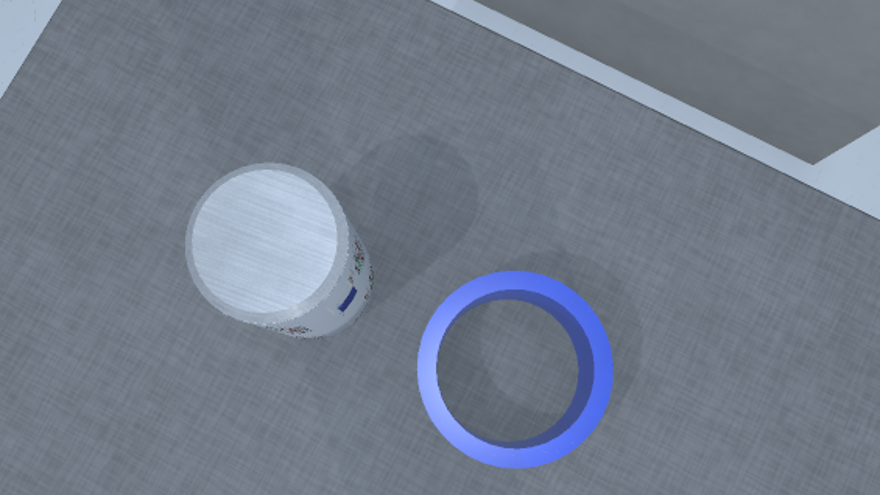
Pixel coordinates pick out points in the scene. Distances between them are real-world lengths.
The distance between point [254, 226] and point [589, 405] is 17.8 centimetres.
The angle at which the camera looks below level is 80°.
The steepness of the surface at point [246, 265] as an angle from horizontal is 0°.
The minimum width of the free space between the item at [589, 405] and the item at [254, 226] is 3.6 centimetres.
